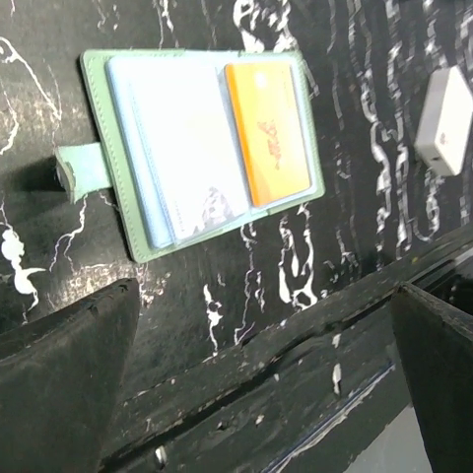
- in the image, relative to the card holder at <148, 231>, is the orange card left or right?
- right
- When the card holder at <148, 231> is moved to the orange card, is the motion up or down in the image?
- up
